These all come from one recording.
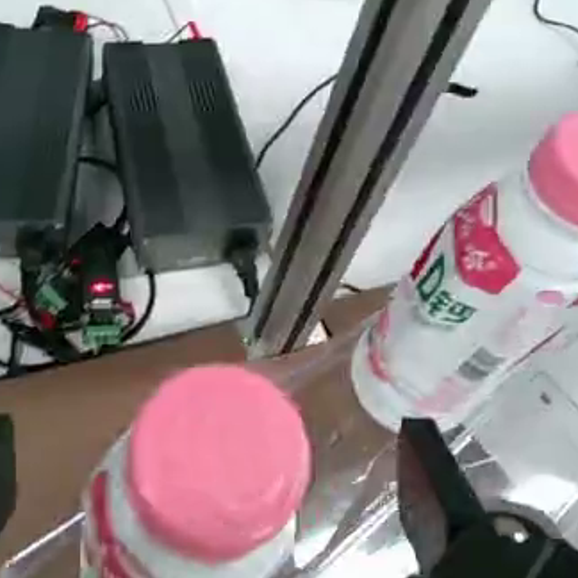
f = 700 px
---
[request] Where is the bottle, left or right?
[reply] left
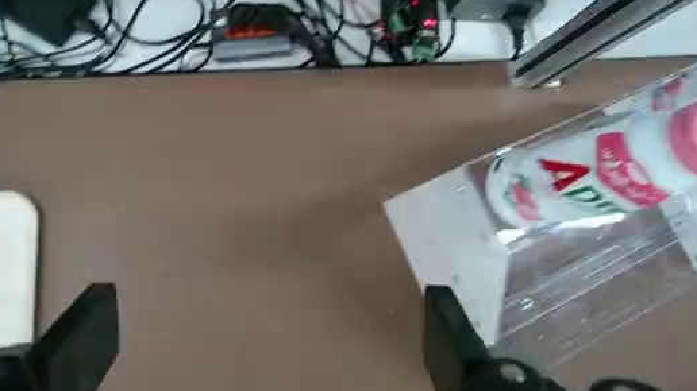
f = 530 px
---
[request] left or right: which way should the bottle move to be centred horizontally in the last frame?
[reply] left
